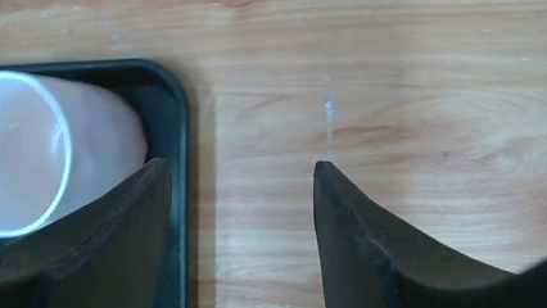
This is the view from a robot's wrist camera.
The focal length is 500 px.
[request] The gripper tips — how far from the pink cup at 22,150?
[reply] 22.1 cm.
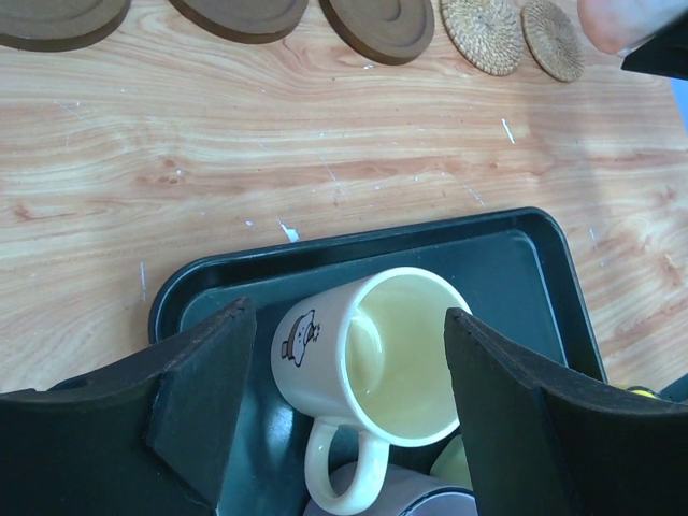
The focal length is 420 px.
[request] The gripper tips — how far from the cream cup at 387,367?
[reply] 13.2 cm.
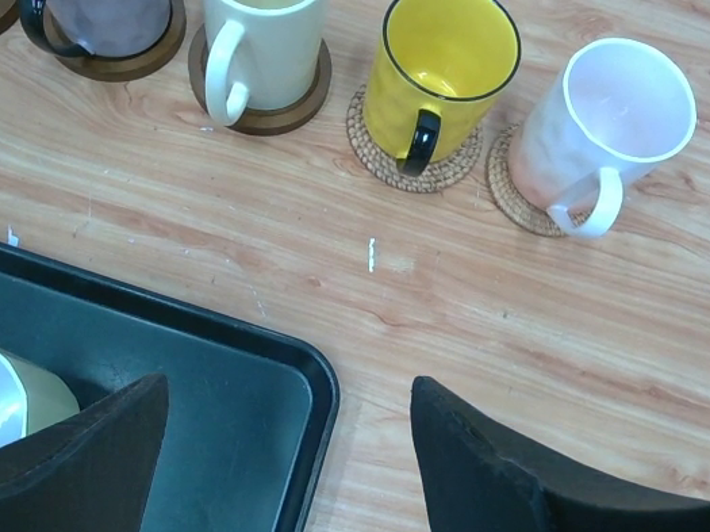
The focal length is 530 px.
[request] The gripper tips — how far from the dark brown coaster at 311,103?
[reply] 30.8 cm.
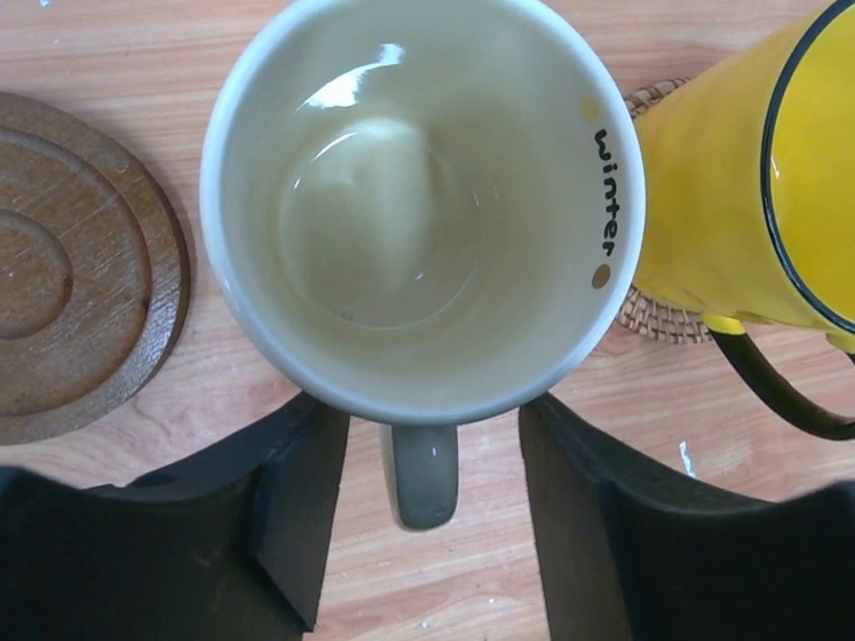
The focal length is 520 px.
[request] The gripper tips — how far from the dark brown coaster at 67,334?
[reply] 12.1 cm.
